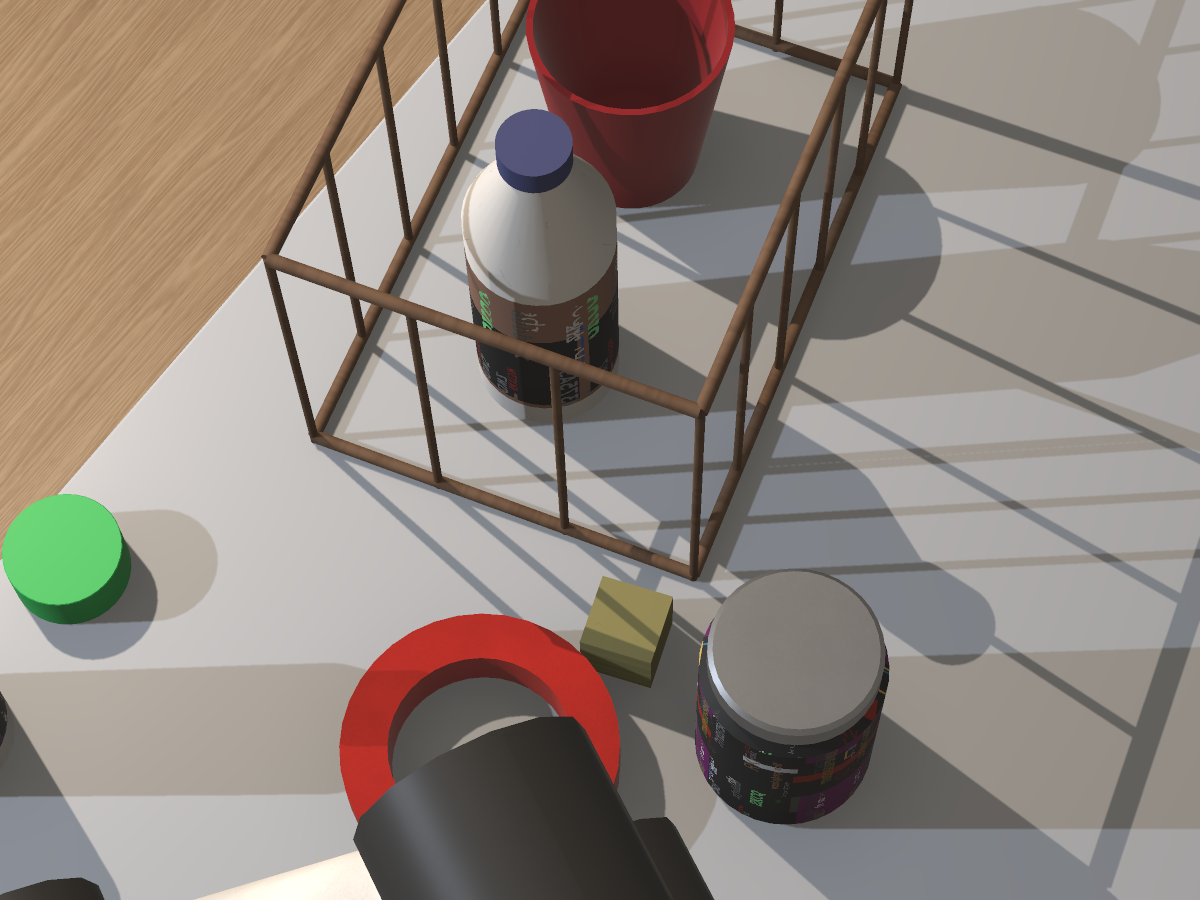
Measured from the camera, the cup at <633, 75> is 127.8 cm away.
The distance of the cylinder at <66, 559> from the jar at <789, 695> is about 32.7 cm.
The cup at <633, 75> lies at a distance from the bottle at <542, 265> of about 20.9 cm.
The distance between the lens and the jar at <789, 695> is 104.9 cm.
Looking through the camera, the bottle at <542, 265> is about 109.8 cm away.
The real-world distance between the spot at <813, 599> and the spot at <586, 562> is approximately 15.8 cm.
